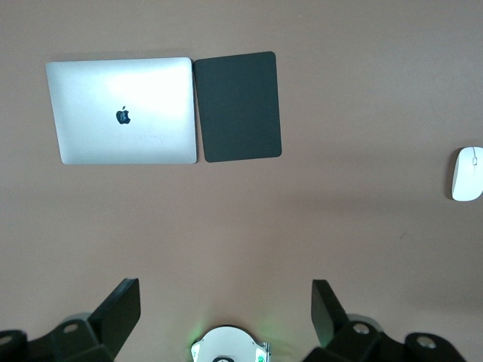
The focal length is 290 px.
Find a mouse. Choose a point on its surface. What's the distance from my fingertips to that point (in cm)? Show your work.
Where the fingertips would meet: at (225, 294), depth ≈ 16.4 cm
Mouse: at (467, 173), depth ≈ 57.9 cm
Forward = object depth - fingertip depth = 57.9 - 16.4 = 41.5 cm
Right of the fingertips ≈ 45.7 cm
Down from the fingertips ≈ -8.3 cm
Distance = √(forward² + right² + down²) = √(41.5² + 45.7² + (-8.3)²) = 62.3 cm
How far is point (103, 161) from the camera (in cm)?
63.8
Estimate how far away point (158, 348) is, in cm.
75.5
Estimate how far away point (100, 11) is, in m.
0.568
